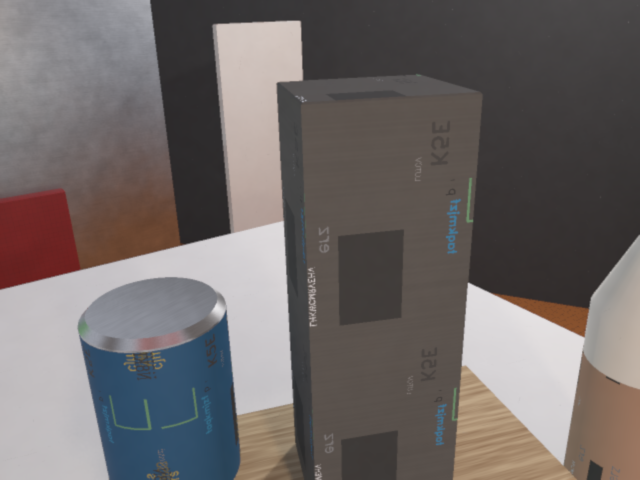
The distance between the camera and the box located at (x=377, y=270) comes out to 10 inches.
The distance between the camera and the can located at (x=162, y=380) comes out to 11 inches.
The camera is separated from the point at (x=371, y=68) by 97 inches.
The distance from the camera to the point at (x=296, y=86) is 10 inches.
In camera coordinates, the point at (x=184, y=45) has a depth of 110 inches.
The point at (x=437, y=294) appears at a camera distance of 10 inches.
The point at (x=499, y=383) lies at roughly 24 inches from the camera.
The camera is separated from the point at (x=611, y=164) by 87 inches.
